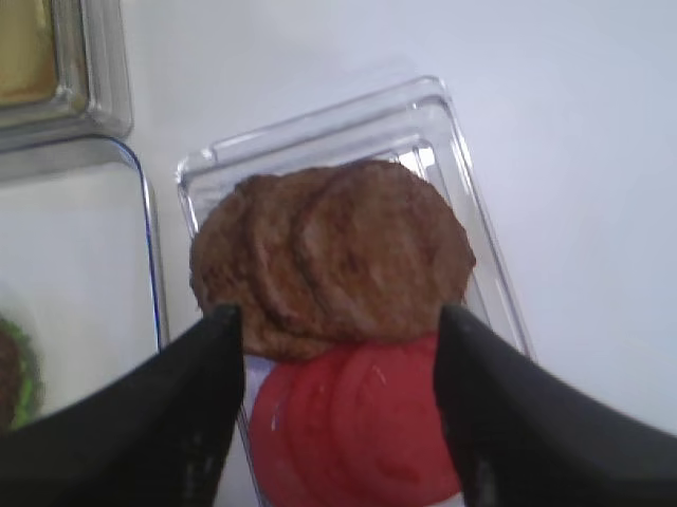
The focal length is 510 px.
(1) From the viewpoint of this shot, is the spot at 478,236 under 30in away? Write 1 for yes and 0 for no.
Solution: 1
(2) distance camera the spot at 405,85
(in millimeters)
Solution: 284mm
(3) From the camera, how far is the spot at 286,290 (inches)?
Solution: 8.7in
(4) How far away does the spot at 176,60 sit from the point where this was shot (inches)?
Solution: 11.8in
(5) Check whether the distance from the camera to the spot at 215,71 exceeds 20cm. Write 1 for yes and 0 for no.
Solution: 1
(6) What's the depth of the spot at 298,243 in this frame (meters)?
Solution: 0.220m
